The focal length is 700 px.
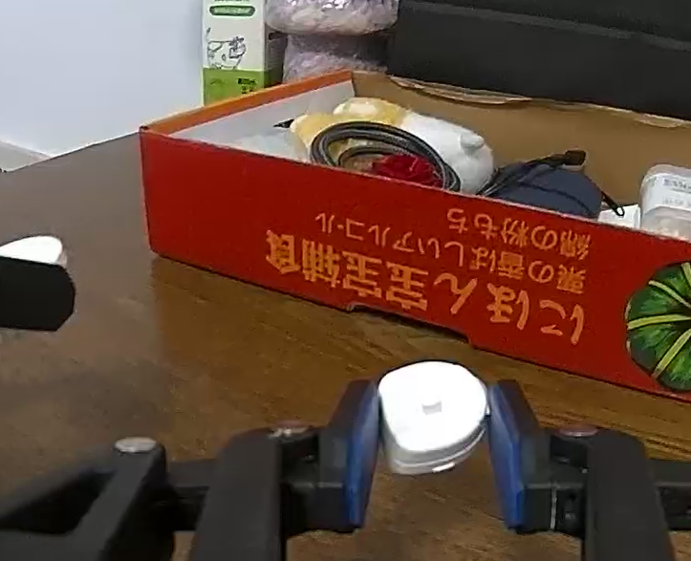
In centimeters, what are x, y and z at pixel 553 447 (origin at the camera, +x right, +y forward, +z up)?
(3.0, 10.0, -2.5)

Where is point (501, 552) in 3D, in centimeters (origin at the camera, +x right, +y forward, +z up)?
(4.4, 19.7, -8.2)

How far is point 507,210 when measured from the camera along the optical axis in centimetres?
26.4

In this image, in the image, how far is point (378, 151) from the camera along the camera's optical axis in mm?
436

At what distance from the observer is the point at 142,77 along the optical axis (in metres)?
0.90

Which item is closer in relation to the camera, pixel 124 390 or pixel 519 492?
pixel 519 492

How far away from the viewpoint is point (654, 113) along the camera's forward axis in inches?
17.23

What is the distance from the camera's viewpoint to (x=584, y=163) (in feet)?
1.47

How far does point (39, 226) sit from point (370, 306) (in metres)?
0.24

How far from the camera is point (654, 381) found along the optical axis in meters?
0.26

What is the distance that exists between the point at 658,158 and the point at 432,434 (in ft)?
1.22

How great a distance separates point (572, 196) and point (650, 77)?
121mm

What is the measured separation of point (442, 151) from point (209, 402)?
0.24m

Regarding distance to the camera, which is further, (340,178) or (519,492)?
(340,178)

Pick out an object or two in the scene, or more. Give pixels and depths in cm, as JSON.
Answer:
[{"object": "small white rounded plastic case", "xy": [433, 416], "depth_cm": 12.3}]

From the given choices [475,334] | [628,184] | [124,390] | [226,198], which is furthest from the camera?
[628,184]

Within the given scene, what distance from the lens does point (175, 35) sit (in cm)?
83.5

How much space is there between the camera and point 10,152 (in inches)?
45.90
